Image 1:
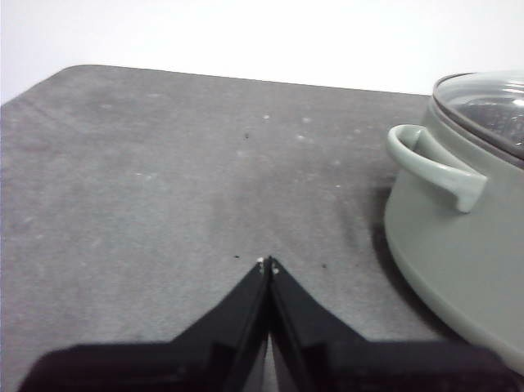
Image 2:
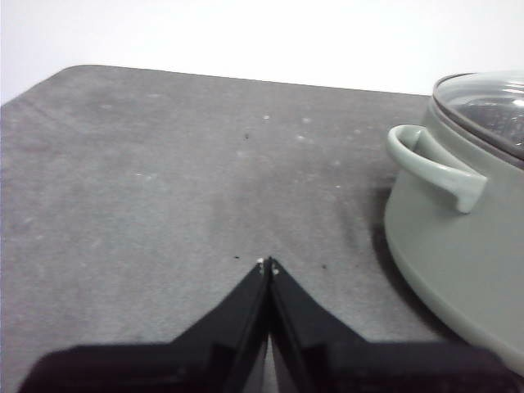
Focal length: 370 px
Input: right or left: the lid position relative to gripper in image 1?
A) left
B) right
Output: B) right
